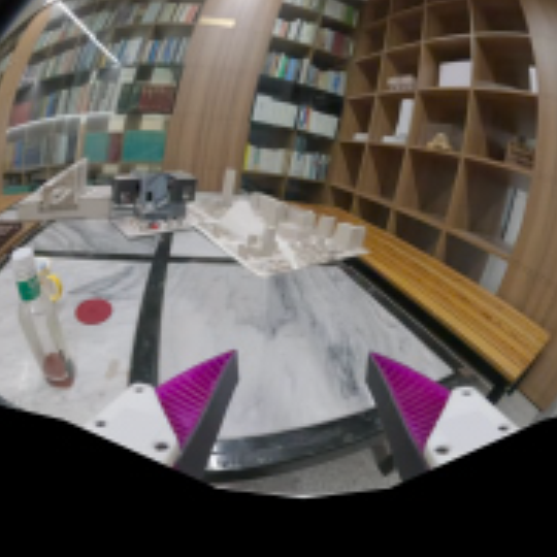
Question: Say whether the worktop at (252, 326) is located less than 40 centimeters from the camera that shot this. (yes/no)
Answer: No

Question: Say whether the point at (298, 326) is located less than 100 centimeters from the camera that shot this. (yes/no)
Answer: Yes

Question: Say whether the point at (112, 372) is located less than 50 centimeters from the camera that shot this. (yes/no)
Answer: Yes

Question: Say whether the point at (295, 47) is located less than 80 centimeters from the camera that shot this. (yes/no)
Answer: No

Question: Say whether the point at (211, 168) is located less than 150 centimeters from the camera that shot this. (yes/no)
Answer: No

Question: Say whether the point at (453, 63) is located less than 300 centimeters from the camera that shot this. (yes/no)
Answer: Yes

